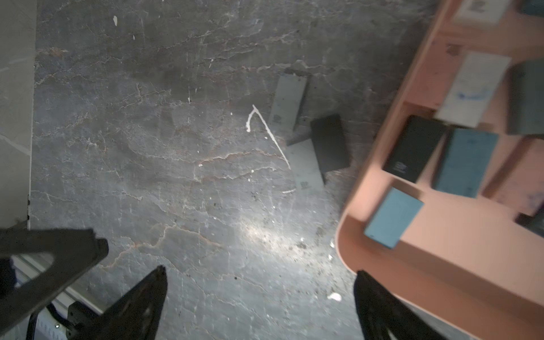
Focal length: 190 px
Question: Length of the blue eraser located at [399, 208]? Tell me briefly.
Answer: That's around 4.5 centimetres.

